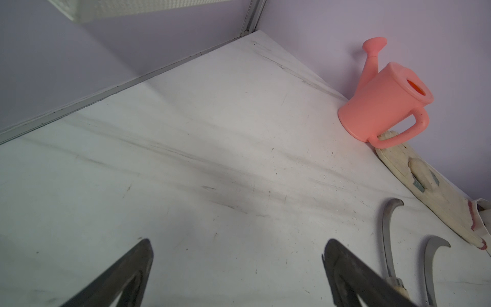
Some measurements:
- Robot, how far are your fingertips from the handle located at (x=420, y=113)? Answer in inches.
- Estimated at 14.7 in.
